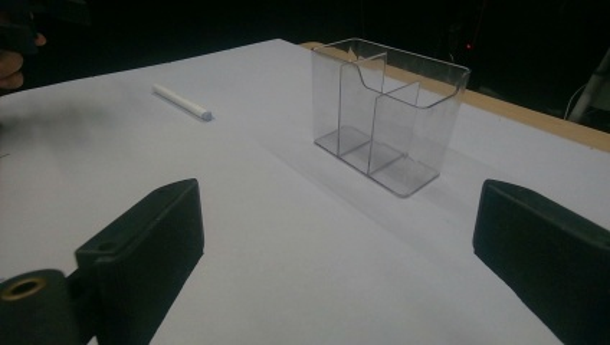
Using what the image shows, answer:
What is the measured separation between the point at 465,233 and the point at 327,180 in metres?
0.124

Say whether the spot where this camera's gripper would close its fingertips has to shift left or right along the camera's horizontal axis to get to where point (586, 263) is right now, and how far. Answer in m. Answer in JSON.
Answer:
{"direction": "right", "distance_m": 0.048}

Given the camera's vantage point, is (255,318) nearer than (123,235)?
No

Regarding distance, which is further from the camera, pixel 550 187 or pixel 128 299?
pixel 550 187

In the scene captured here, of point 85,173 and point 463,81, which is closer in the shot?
point 463,81

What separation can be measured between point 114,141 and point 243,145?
0.501 feet

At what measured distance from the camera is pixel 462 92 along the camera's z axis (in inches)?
9.73

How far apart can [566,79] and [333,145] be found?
1607 millimetres

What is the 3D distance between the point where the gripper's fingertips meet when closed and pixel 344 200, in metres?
0.166

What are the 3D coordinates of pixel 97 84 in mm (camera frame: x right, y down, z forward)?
(-336, -143, 504)

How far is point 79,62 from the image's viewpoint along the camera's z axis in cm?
54.7

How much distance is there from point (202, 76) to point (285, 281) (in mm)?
426

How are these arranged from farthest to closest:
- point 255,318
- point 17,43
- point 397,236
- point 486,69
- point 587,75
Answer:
point 486,69, point 587,75, point 17,43, point 397,236, point 255,318

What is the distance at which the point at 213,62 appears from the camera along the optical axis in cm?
58.9

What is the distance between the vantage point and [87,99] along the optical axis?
45.2 cm

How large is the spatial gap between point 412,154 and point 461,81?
0.219 ft

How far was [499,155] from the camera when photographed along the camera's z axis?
32.6cm

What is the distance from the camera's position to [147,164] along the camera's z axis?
319mm

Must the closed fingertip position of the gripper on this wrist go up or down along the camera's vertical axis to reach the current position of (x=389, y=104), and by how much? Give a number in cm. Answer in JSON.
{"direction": "up", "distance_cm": 5.9}

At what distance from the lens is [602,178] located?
0.294 metres

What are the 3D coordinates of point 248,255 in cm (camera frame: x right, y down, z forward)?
(-4.1, 6.0, 22.7)

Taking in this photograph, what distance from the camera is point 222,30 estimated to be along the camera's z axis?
71.7 centimetres

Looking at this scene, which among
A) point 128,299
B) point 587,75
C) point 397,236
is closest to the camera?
point 128,299

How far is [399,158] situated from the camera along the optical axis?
258mm

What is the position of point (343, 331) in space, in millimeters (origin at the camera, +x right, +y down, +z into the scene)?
(22, 93, 181)

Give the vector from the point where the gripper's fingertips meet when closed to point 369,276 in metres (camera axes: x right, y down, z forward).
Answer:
(0.035, 0.064, 0.099)

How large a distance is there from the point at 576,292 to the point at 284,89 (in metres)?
0.449
